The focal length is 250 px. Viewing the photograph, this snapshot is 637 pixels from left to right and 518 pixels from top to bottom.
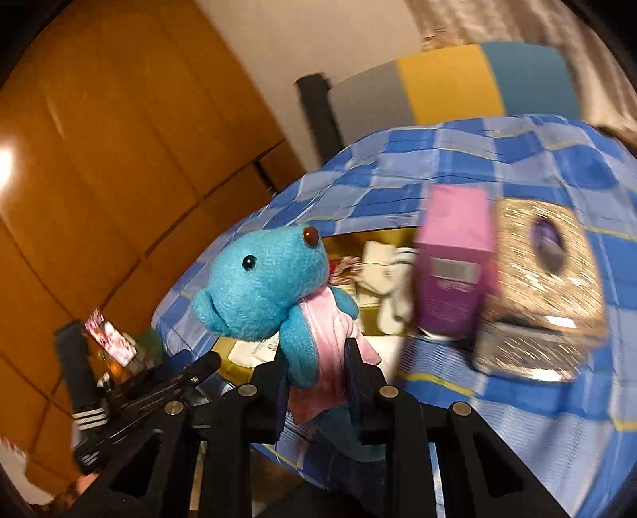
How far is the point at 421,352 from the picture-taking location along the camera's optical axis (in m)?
0.24

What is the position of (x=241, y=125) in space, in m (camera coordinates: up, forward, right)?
(0.872, 1.144, -0.424)

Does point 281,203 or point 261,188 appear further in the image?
point 261,188

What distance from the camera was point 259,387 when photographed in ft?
0.27

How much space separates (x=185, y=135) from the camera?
89.6cm

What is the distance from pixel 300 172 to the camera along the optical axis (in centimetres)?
153.3

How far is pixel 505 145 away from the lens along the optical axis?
47.3cm

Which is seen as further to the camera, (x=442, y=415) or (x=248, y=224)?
(x=248, y=224)

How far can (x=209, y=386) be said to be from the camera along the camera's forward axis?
0.36 meters

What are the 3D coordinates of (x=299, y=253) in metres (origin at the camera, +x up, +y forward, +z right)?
(0.011, 0.106, -0.008)

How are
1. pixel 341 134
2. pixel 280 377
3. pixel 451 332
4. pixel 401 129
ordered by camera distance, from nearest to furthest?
pixel 280 377
pixel 451 332
pixel 401 129
pixel 341 134

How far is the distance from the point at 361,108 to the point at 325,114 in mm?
239

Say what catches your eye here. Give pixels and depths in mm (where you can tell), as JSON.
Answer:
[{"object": "purple carton", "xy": [454, 275], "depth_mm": 172}, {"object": "glittery gold tissue box", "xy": [545, 279]}, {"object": "pink bib", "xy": [326, 335], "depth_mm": 110}]

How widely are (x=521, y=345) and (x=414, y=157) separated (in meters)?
0.60

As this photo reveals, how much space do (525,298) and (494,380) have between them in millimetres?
101

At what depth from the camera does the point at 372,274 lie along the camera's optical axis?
12.52 inches

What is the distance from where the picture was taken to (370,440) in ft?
0.21

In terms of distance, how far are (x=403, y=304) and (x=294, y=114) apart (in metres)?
1.48
